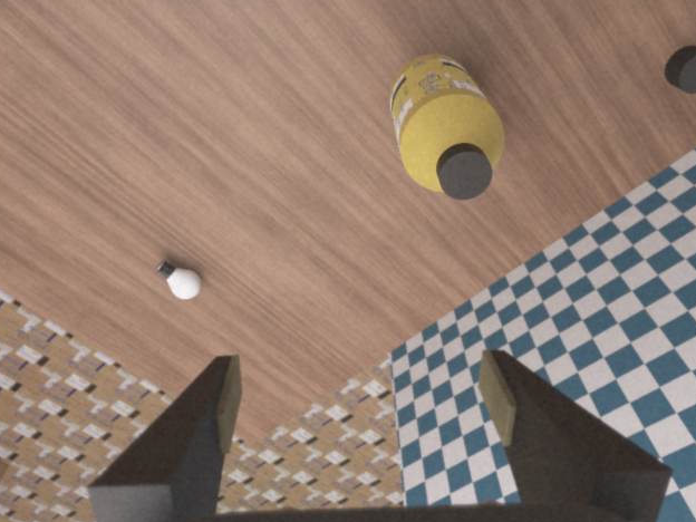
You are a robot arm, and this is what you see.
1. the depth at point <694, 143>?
~45.3 cm
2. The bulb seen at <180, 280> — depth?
~50.2 cm
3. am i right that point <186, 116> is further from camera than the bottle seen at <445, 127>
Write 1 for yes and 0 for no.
1
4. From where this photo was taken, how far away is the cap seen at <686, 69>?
~39.8 cm
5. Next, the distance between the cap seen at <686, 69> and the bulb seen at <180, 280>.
~45.0 cm
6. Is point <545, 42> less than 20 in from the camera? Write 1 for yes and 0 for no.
1
